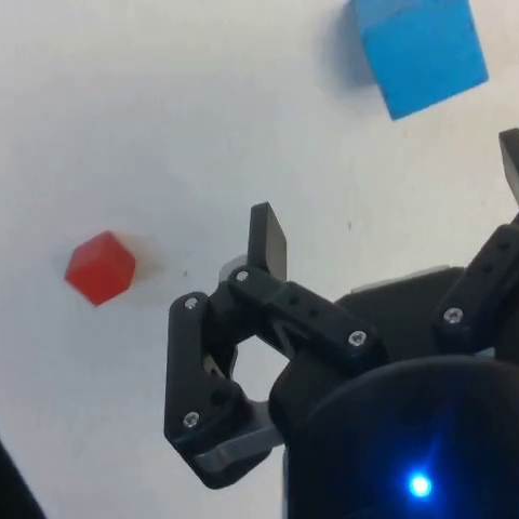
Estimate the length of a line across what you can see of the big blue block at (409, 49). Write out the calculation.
Real span ≈ 4.9 cm
Edge pixels: (368, 61), (476, 31)
Span in pixels = √((476 − 368)² + (61 − 31)²) = 112 px
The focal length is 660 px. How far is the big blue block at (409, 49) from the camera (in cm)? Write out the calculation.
Distance = focal length × real span ÷ span in pixels = 660 × 4.9 ÷ 112 = 28.9 cm
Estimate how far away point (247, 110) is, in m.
0.375
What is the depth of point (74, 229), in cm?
41.7
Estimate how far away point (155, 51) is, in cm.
35.3
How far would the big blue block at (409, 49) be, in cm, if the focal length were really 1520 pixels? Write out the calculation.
Distance = focal length × real span ÷ span in pixels = 1520 × 4.9 ÷ 112 = 66.5 cm
